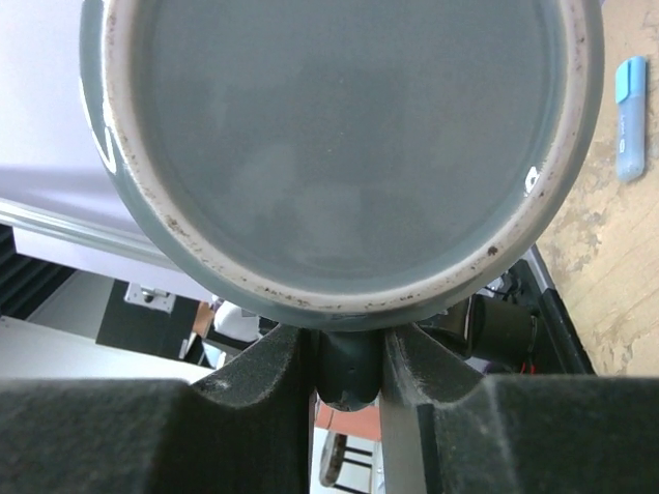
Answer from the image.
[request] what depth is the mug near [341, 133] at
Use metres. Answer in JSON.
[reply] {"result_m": 0.095}
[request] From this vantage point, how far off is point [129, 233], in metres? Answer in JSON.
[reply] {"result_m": 0.791}
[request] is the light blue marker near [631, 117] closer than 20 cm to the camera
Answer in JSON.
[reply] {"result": false}
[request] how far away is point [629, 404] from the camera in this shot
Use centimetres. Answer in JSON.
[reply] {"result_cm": 3.2}
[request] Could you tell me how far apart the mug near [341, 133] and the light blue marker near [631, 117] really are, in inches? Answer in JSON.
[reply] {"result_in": 15.0}
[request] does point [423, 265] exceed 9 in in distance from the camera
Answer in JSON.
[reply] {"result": false}
